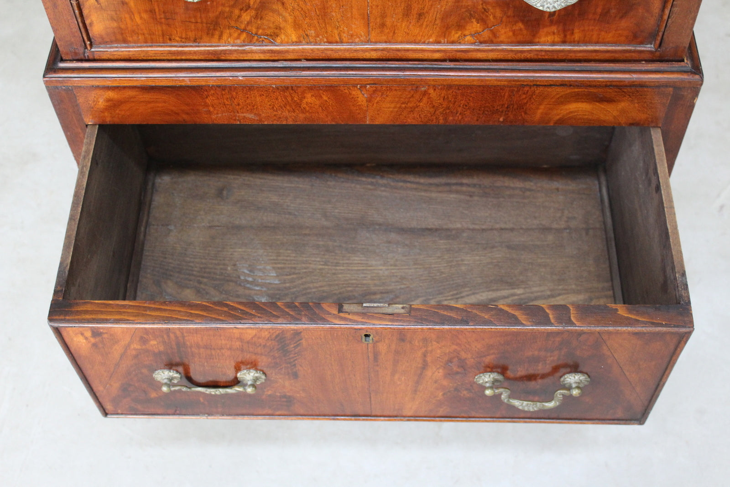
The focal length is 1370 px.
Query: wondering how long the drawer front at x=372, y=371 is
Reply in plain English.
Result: Tip to tip, the drawer front at x=372, y=371 measures about 0.62m.
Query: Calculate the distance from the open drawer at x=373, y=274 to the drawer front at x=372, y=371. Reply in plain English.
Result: A straight line from the open drawer at x=373, y=274 to the drawer front at x=372, y=371 would be 0.21m long.
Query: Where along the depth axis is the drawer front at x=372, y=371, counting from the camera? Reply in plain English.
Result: The photo places the drawer front at x=372, y=371 at a depth of 1.45m.
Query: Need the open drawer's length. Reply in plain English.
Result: The actual length of the open drawer is close to 0.73m.
